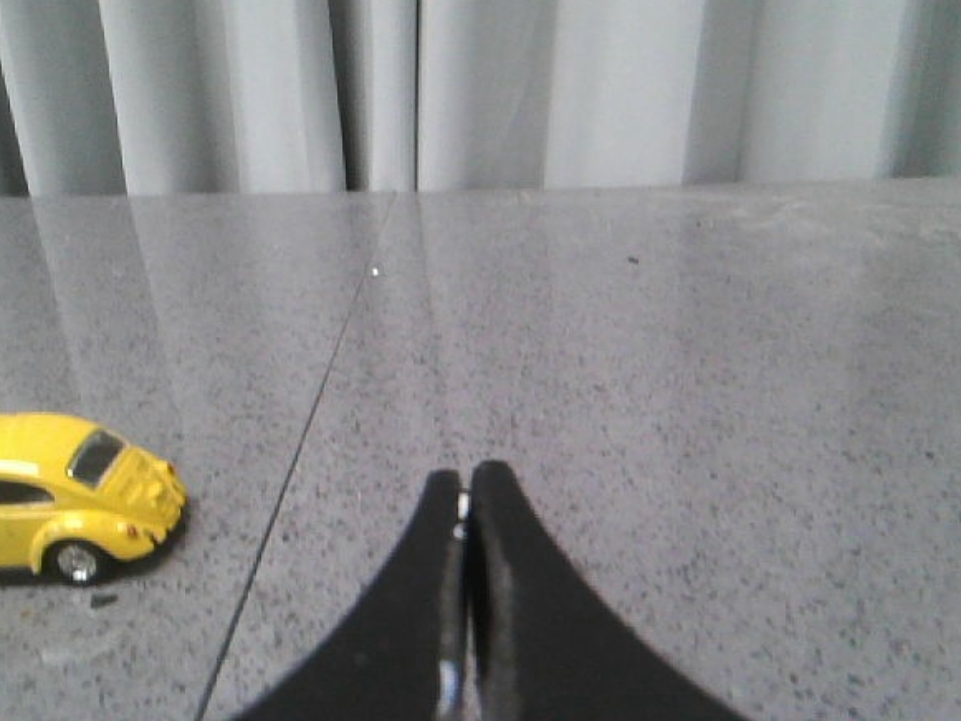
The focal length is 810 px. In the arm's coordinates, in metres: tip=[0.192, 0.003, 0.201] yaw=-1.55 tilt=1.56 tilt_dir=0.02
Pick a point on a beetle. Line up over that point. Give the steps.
Beetle: pixel (47, 495)
Going straight down, the gripper lands: below the picture
Error right in the picture ~ -0.132 m
Error up in the picture ~ 0.109 m
Picture right, in the arm's axes = (cos(yaw), sin(yaw)) = (cos(-1.55), sin(-1.55)) = (0.021, -1.000)
Picture up, in the arm's axes = (-sin(yaw), cos(yaw)) = (1.000, 0.021)
Move = error right * picture right + error up * picture up = -0.132 * (0.021, -1.000) + 0.109 * (1.000, 0.021) = (0.106, 0.134) m
Target = tip + move = (0.192, 0.003) + (0.106, 0.134) = (0.298, 0.137) m
Length of the move = sqrt(0.106**2 + 0.134**2) = 0.171 m
Already lined up (within 0.02 m)? 0.171 >= 0.02, so no
